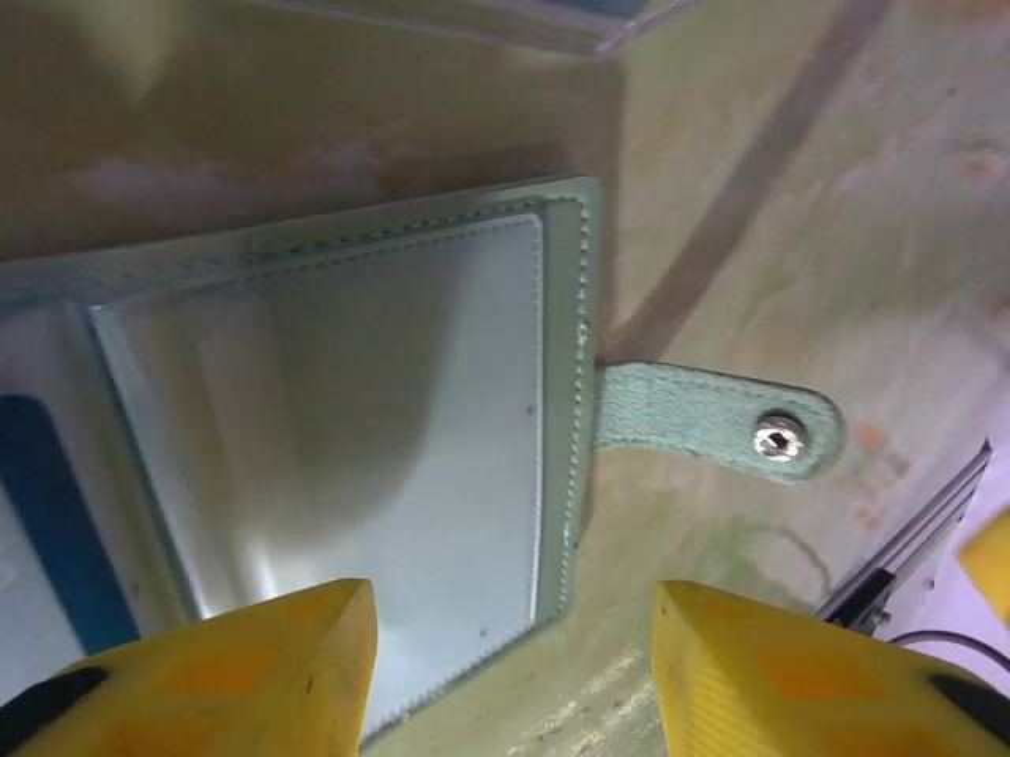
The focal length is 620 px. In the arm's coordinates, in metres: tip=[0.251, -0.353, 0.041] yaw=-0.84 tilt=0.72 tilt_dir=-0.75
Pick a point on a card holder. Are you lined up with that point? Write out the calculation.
Card holder: pixel (395, 426)
Going straight down, the gripper lands at: (445, 516)
Gap right in the picture ≈ -0.008 m
Gap up in the picture ≈ 0.021 m
Picture right, in the arm's axes = (cos(yaw), sin(yaw)) = (cos(-0.84), sin(-0.84)) = (0.667, -0.745)
Picture up, in the arm's axes = (-sin(yaw), cos(yaw)) = (0.745, 0.667)
Move = gap right × picture right + gap up × picture up = -0.008 × (0.667, -0.745) + 0.021 × (0.745, 0.667) = (0.010, 0.020) m
New position = tip + move = (0.251, -0.353) + (0.010, 0.020) = (0.261, -0.333) m
Distance to move = √(0.010² + 0.020²) = 0.022 m
Lined up (within 0.02 m)? 0.022 ≥ 0.02, so no
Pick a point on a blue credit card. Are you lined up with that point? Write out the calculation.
Blue credit card: pixel (56, 536)
Going straight down, the gripper lands at: (445, 516)
Gap right in the picture ≈ -0.052 m
Gap up in the picture ≈ 0.025 m (measured parallel to the ground, though from here the point appears below the landing spot)
Picture right, in the arm's axes = (cos(yaw), sin(yaw)) = (cos(-0.84), sin(-0.84)) = (0.667, -0.745)
Picture up, in the arm's axes = (-sin(yaw), cos(yaw)) = (0.745, 0.667)
Move = gap right × picture right + gap up × picture up = -0.052 × (0.667, -0.745) + 0.025 × (0.745, 0.667) = (-0.016, 0.055) m
New position = tip + move = (0.251, -0.353) + (-0.016, 0.055) = (0.235, -0.298) m
Distance to move = √((-0.016)² + 0.055²) = 0.057 m
Lined up (within 0.02 m)? 0.057 ≥ 0.02, so no
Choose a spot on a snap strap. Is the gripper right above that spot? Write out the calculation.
Snap strap: pixel (742, 426)
Going straight down, the gripper lands at: (445, 516)
Gap right in the picture ≈ 0.059 m
Gap up in the picture ≈ 0.005 m
Picture right, in the arm's axes = (cos(yaw), sin(yaw)) = (cos(-0.84), sin(-0.84)) = (0.667, -0.745)
Picture up, in the arm's axes = (-sin(yaw), cos(yaw)) = (0.745, 0.667)
Move = gap right × picture right + gap up × picture up = 0.059 × (0.667, -0.745) + 0.005 × (0.745, 0.667) = (0.043, -0.041) m
New position = tip + move = (0.251, -0.353) + (0.043, -0.041) = (0.294, -0.394) m
Distance to move = √(0.043² + (-0.041)²) = 0.059 m
Lined up (within 0.02 m)? 0.059 ≥ 0.02, so no
